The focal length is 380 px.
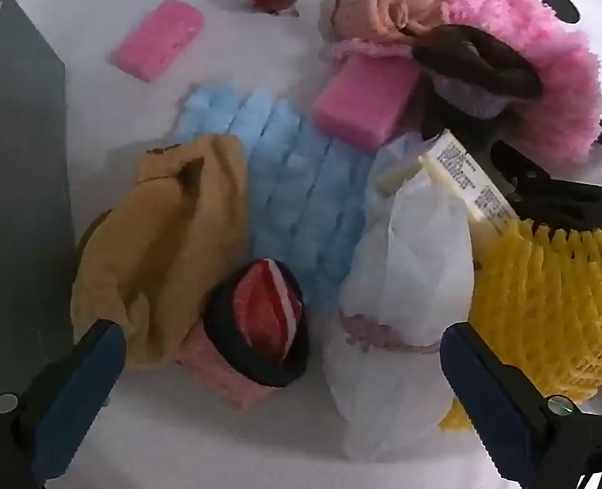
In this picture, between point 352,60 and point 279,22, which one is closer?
point 352,60

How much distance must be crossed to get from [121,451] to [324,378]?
0.124 metres

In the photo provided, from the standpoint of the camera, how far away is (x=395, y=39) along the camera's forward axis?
19.4cm

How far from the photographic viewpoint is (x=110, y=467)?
17.4cm

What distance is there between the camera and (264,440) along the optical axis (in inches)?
6.99

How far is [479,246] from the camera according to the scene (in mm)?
145

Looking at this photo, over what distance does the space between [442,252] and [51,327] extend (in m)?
0.195

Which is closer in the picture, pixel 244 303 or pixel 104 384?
pixel 104 384

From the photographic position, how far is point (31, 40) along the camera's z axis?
0.197 metres

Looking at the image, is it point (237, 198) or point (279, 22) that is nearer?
point (237, 198)

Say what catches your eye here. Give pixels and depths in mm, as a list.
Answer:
- mustard cloth (161, 243): 158 mm
- red-and-black rolled sock (262, 323): 153 mm

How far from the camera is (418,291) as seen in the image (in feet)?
0.449

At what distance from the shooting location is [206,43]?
24.9cm

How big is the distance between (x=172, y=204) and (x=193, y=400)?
103mm

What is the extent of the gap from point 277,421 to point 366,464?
0.170ft

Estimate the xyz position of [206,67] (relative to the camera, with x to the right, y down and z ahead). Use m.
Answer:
(-0.067, -0.125, 0.242)

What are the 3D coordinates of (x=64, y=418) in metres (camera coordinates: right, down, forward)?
(-0.053, 0.041, 0.068)

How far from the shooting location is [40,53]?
21.1 cm
